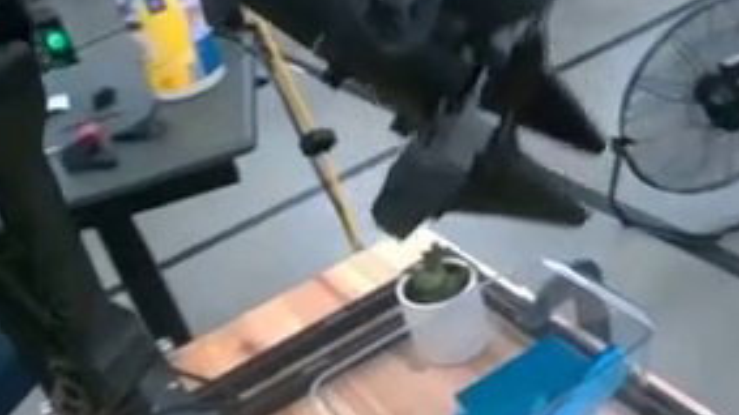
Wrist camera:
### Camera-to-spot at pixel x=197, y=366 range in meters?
0.9

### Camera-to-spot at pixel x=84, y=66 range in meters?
1.5

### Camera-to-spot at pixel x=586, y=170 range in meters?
2.8

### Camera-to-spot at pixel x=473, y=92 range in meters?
0.4

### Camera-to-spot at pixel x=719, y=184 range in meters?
2.3

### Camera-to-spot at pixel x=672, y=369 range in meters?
1.9

